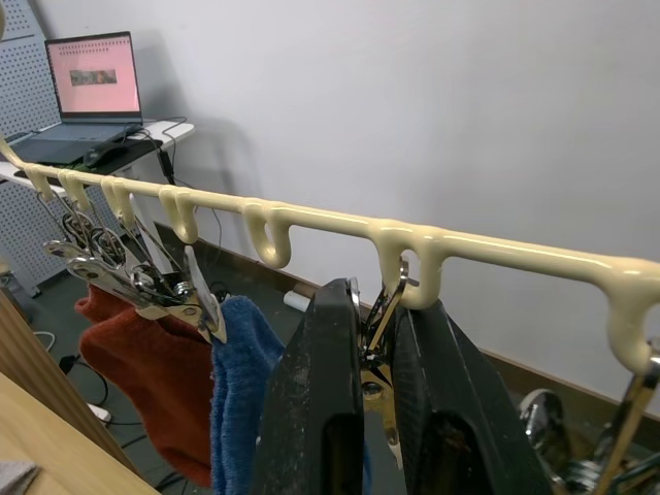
(1) how far is the small metal clip at pixel (x=385, y=310) from the spot at (x=46, y=415) in real life
[A] 42.4 cm [B] 175.8 cm [C] 358.3 cm [D] 86.3 cm
Solution: A
(2) depth of the spot at (x=390, y=276)
[A] 8.4 cm [B] 12.9 cm
Solution: A
(3) Compute the depth of the spot at (x=46, y=415) in camera coordinates.
[A] 37.1 cm [B] 21.6 cm [C] 63.7 cm
Solution: A
(4) Find the distance between the small metal clip at pixel (x=385, y=310) and the camera.
[A] 4.3 cm [B] 8.4 cm
Solution: B
(5) Compute the depth of the spot at (x=61, y=408) in camera coordinates.
[A] 25.0 cm [B] 6.0 cm [C] 50.9 cm [D] 12.3 cm
Solution: C
